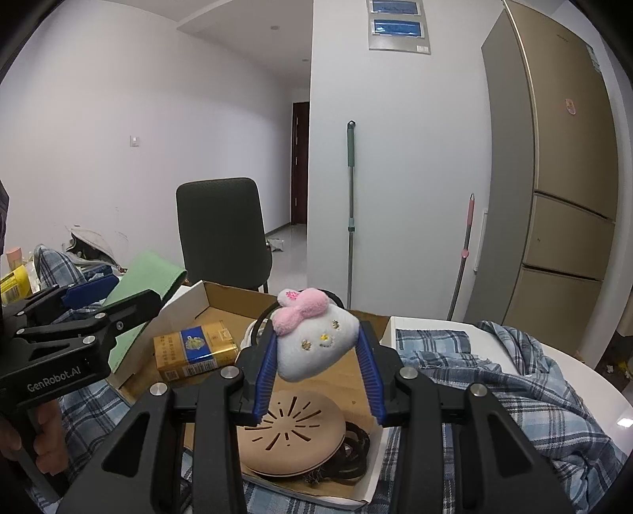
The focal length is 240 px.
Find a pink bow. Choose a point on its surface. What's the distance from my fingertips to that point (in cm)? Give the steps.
Where the fingertips would meet: at (317, 331), depth ≈ 12.9 cm
Pink bow: at (311, 302), depth ≈ 10.7 cm
Ahead = object depth - fingertip depth = 10.7 - 12.9 = -2.2 cm
Right of the fingertips ≈ -0.3 cm
Down from the fingertips ≈ -1.9 cm
Total distance = √(ahead² + right² + down²) = √((-2.2)² + (-0.3)² + (-1.9)²) = 2.9 cm
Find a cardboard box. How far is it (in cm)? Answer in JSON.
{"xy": [207, 302], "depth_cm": 30.4}
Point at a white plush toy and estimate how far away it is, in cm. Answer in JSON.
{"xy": [315, 332], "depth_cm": 10.3}
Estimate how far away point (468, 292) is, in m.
1.158
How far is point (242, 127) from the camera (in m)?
2.472
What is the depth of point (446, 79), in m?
0.821
